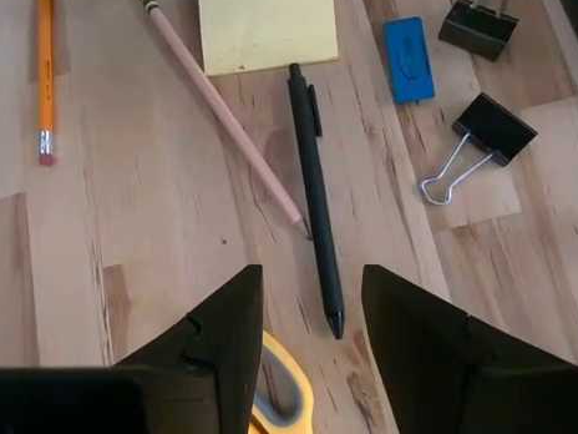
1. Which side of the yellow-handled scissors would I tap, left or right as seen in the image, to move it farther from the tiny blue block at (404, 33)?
Right.
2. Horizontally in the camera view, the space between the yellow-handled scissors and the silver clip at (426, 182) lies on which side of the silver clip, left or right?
Left.
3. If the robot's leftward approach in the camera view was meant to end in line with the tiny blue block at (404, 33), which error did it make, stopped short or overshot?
Overshot.
